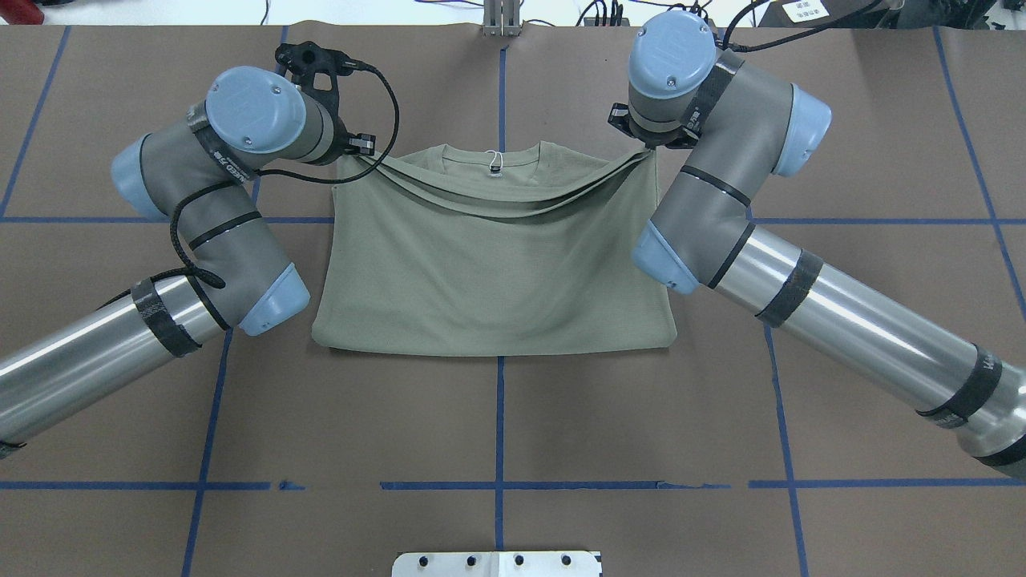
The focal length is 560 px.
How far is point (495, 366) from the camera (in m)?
0.816
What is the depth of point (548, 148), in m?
0.936
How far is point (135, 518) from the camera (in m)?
0.737
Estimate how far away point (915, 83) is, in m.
0.997
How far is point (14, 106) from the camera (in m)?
0.967
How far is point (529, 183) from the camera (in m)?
0.911
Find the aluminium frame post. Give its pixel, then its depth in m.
(501, 18), 0.990 m
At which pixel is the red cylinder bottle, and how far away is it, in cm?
(15, 12), 111.8 cm
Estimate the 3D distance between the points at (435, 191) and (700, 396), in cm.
50.6
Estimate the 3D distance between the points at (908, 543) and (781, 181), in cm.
55.3
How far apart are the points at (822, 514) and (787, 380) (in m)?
0.182
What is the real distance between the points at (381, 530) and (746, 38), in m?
1.030
